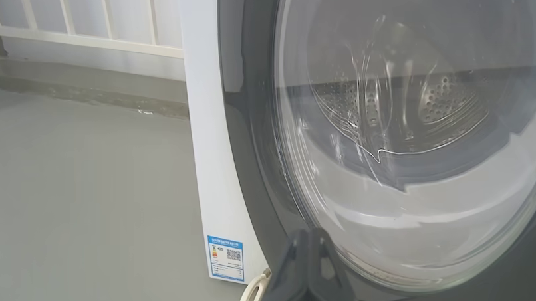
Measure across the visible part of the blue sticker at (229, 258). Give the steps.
Physical size ≈ 7.0 cm
Endpoints: (208, 260), (244, 258)
Apparent size = √((244 - 208)² + (260 - 258)²) = 36 px
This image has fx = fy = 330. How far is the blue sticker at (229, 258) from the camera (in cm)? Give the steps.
Depth = focal length × physical size / apparent size = 330 × 7.0 / 36 = 64.2 cm
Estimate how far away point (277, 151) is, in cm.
44.7
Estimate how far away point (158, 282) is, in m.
0.64
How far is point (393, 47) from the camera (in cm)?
41.2
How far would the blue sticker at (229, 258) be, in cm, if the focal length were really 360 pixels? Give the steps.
Depth = focal length × physical size / apparent size = 360 × 7.0 / 36 = 70.0 cm
